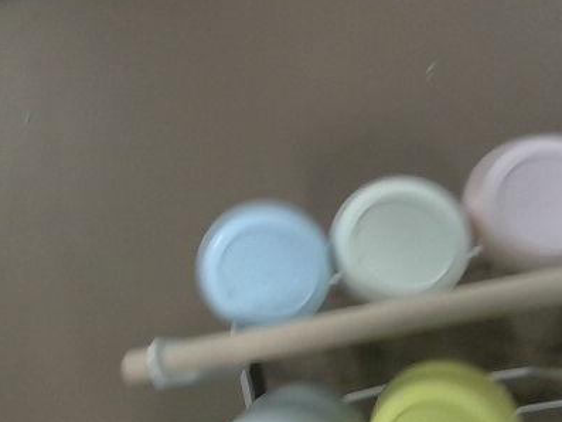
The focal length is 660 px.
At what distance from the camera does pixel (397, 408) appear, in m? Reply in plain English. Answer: From the lens, pixel (397, 408) is about 0.251 metres away.
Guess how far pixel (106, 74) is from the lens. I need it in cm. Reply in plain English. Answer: The camera is separated from pixel (106, 74) by 43.2 centimetres.
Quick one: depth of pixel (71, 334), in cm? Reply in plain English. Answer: Seen from the camera, pixel (71, 334) lies at a depth of 41.0 centimetres.
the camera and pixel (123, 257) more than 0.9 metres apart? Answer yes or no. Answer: No
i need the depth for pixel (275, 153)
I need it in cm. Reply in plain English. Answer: Relative to the camera, pixel (275, 153) sits at a depth of 41.1 centimetres.
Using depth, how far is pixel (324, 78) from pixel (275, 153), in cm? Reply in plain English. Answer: The 3D distance between pixel (324, 78) and pixel (275, 153) comes to 5.6 centimetres.
